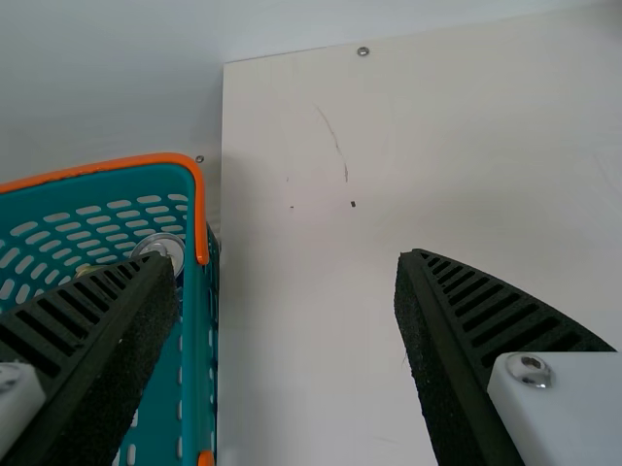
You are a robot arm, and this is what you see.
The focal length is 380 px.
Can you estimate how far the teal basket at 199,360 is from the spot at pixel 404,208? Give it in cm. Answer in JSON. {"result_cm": 21.6}
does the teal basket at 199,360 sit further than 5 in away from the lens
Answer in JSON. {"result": true}
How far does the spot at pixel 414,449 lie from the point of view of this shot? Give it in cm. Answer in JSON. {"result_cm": 26.4}
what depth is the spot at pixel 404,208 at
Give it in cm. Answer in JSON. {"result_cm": 34.9}
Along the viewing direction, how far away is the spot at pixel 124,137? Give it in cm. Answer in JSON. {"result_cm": 55.4}
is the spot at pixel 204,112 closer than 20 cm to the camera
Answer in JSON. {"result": false}
